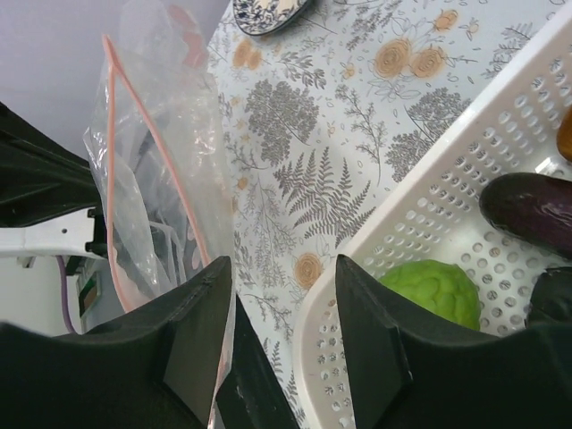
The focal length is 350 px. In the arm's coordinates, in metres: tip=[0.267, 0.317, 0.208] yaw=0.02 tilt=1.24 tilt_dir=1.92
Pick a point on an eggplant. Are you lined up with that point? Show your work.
Eggplant: pixel (527, 206)
Spot straight below the gripper: (412, 277)
Error right in the picture ≈ 0.068 m
Error up in the picture ≈ 0.041 m
Picture right, in the arm's axes = (cos(yaw), sin(yaw)) = (cos(0.02), sin(0.02)) = (1.000, 0.020)
Picture up, in the arm's axes = (-sin(yaw), cos(yaw)) = (-0.020, 1.000)
Move = error right * picture right + error up * picture up = 0.068 * (1.000, 0.020) + 0.041 * (-0.020, 1.000) = (0.067, 0.042) m
New position = tip + move = (0.267, 0.317) + (0.067, 0.042) = (0.334, 0.359) m
Length of the move = sqrt(0.067^2 + 0.042^2) = 0.079 m
Lined up (within 0.02 m)? 0.079 >= 0.02, so no
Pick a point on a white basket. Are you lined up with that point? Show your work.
White basket: pixel (430, 219)
Spot straight below the gripper: (412, 277)
Error right in the picture ≈ 0.006 m
Error up in the picture ≈ 0.043 m
Picture right, in the arm's axes = (cos(yaw), sin(yaw)) = (cos(0.02), sin(0.02)) = (1.000, 0.020)
Picture up, in the arm's axes = (-sin(yaw), cos(yaw)) = (-0.020, 1.000)
Move = error right * picture right + error up * picture up = 0.006 * (1.000, 0.020) + 0.043 * (-0.020, 1.000) = (0.005, 0.043) m
New position = tip + move = (0.267, 0.317) + (0.005, 0.043) = (0.272, 0.360) m
Length of the move = sqrt(0.005^2 + 0.043^2) = 0.043 m
Lined up (within 0.02 m)? 0.043 >= 0.02, so no
